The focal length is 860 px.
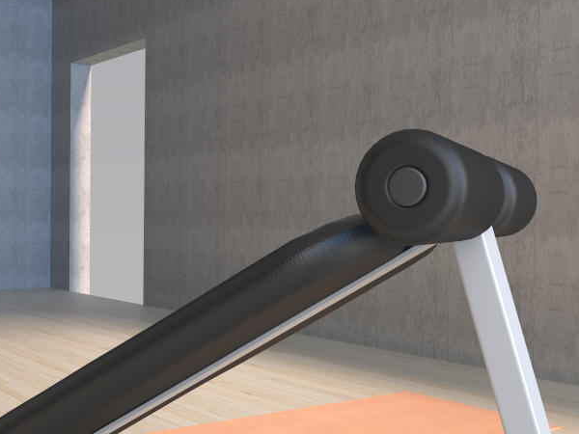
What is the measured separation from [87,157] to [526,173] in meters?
5.05

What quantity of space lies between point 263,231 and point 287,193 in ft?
1.10

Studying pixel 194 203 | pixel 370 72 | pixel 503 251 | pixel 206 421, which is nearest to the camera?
pixel 206 421

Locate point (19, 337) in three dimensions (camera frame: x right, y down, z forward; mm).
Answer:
(-1507, 673, 4811)

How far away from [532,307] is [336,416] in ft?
4.00

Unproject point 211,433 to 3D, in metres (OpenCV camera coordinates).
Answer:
(-0.24, 0.68, 2.69)

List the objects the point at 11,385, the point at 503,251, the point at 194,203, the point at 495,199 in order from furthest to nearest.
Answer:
the point at 194,203
the point at 503,251
the point at 11,385
the point at 495,199

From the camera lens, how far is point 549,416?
9.74 feet

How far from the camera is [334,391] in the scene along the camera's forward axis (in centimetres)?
338

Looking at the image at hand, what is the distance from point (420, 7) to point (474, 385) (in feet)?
6.25

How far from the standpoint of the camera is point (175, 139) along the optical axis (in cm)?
624

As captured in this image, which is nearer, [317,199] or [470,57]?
[470,57]

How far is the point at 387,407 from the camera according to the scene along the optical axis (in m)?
3.08

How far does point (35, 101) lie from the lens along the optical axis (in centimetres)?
804

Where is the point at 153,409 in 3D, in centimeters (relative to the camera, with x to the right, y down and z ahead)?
(-17, 24, 104)

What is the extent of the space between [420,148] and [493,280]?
213 mm

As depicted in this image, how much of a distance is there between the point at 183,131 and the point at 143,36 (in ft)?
3.30

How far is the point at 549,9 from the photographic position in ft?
12.0

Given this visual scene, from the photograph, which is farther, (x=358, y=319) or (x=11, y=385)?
(x=358, y=319)

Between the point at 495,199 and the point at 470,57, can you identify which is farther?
the point at 470,57

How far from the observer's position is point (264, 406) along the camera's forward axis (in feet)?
10.1

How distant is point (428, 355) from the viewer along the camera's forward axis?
420 centimetres

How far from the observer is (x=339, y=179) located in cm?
476
